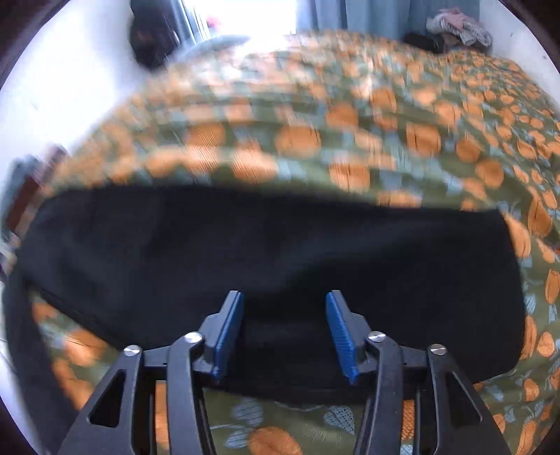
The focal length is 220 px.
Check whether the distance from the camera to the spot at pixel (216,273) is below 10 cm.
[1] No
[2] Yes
1
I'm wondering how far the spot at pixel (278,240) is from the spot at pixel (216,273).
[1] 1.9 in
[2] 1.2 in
1
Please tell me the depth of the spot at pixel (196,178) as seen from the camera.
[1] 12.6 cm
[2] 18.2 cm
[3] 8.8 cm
2
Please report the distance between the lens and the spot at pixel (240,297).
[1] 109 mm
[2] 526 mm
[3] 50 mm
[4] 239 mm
1
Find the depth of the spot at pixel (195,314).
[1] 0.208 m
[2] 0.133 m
2
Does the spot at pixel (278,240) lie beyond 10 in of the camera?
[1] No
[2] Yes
1
